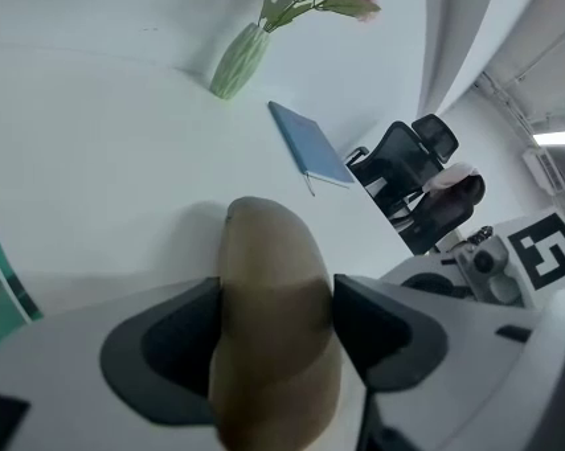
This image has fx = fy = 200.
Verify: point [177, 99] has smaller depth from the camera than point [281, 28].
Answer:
Yes.
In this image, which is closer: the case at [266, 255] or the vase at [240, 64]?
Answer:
The case.
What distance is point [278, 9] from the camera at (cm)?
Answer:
~17.0 centimeters.
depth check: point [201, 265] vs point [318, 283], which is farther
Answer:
Point [201, 265].
